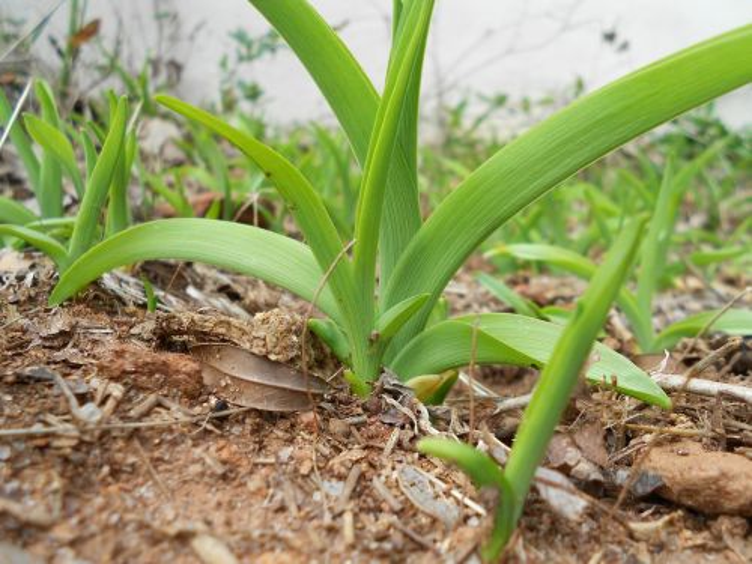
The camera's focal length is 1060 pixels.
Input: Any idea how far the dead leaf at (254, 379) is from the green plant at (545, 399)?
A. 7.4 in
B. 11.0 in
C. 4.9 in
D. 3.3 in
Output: C
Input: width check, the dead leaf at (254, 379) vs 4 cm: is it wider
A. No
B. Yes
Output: A
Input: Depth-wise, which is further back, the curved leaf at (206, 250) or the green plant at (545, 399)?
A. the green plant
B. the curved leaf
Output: B
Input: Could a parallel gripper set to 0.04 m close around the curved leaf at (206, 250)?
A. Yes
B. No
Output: A
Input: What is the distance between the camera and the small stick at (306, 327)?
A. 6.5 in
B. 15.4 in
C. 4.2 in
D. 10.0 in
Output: B
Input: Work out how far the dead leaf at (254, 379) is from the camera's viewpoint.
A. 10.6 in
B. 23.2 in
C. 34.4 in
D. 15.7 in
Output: D
